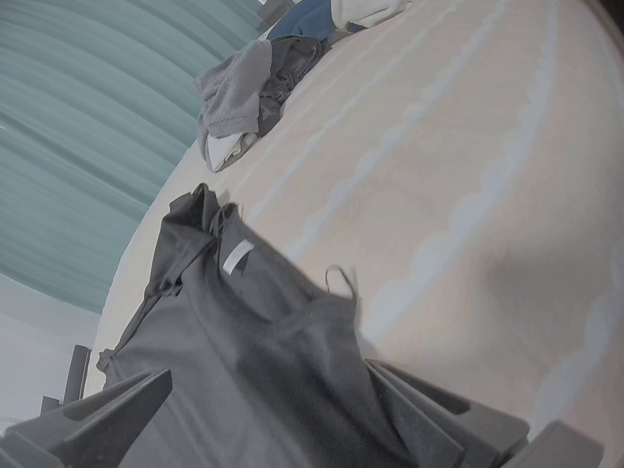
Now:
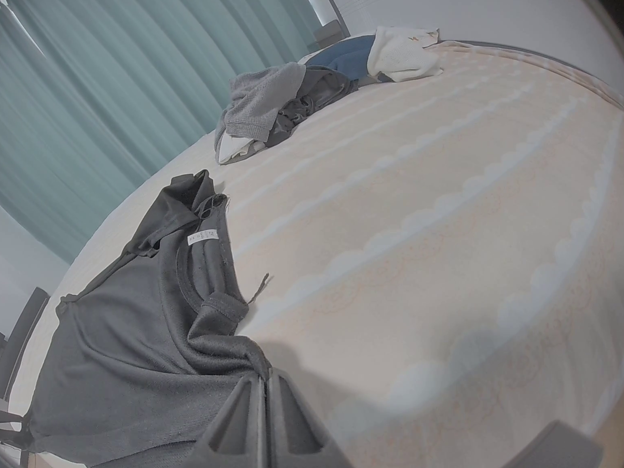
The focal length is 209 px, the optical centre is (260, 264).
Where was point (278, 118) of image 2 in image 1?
[261, 102]
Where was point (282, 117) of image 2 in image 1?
[266, 99]
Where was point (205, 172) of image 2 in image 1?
[203, 186]
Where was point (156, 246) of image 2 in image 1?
[178, 282]
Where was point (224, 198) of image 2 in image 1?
[234, 206]
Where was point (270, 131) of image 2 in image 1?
[258, 118]
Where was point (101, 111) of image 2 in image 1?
[80, 162]
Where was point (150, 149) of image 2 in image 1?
[139, 181]
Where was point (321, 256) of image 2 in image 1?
[398, 251]
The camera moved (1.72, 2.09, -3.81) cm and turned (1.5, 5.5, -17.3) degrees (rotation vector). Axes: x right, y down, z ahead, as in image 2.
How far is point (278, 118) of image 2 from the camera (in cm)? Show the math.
In image 1: (261, 102)
Lens distortion: too large to triangulate
Estimated depth ≈ 31.0 cm
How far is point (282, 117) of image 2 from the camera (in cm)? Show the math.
In image 1: (266, 99)
Lens distortion: too large to triangulate
Estimated depth ≈ 31.3 cm
